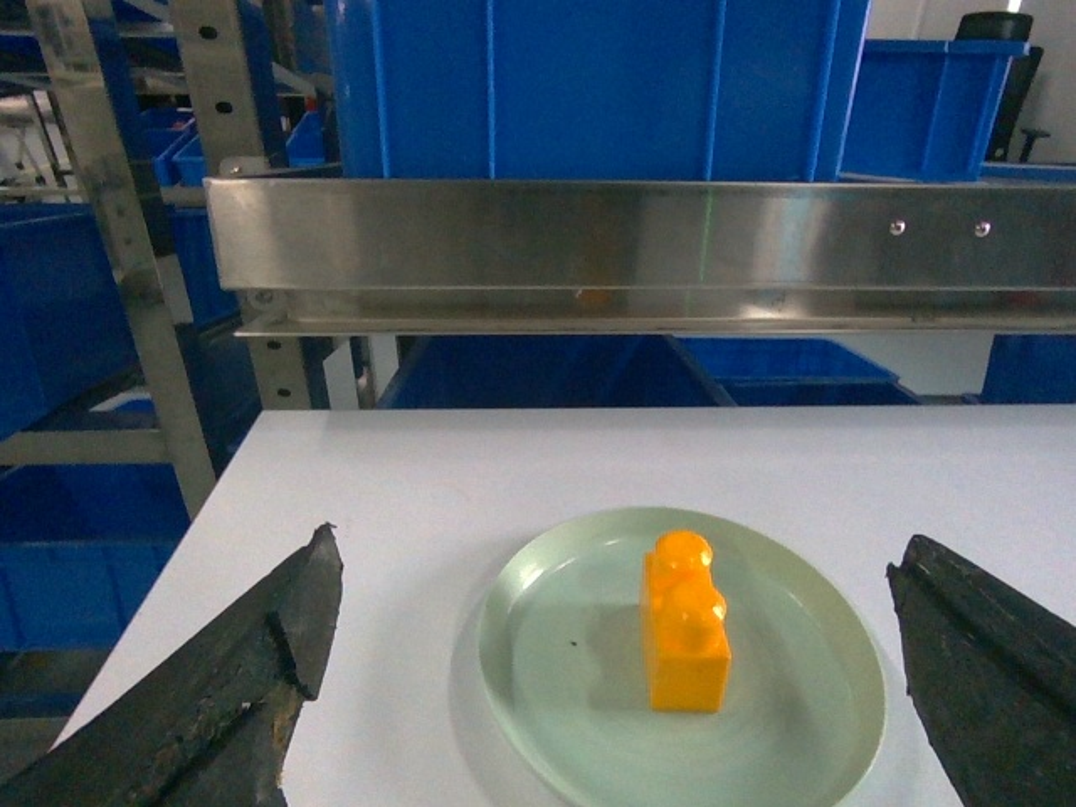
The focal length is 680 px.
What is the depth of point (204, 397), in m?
0.613
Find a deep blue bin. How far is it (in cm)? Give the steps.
Position in the image: (461, 88)
Edges: (337, 89), (851, 89)
Apparent size = 851 - 337 = 514 px
Actual size ≈ 30.6 cm
Depth = focal length × actual size / apparent size = 680 × 30.6 / 514 = 40.5 cm
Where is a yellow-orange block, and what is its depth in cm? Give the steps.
Position in the image: (681, 606)
Edges: (677, 531), (692, 711)
Apparent size = √((692 - 677)² + (711 - 531)²) = 181 px
Actual size ≈ 7.5 cm
Depth = focal length × actual size / apparent size = 680 × 7.5 / 181 = 28.2 cm
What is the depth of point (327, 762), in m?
0.270
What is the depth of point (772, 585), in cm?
35.5
